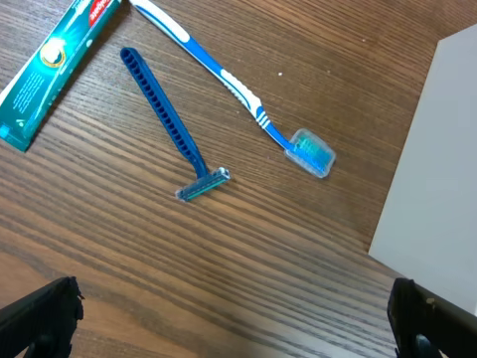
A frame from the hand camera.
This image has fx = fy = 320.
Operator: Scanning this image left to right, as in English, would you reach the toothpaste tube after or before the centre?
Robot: before
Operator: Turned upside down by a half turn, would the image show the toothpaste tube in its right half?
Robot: yes
